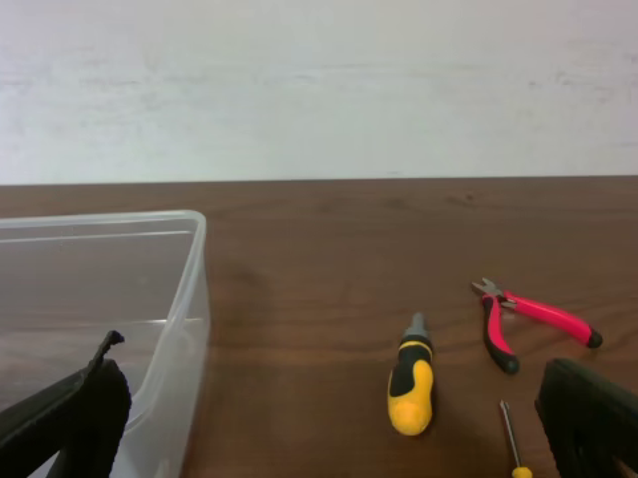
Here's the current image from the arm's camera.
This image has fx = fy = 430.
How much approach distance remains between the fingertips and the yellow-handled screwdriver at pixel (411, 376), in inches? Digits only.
5.5
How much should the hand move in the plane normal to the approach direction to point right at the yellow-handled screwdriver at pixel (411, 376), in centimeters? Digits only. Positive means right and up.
(5.1, -12.2)
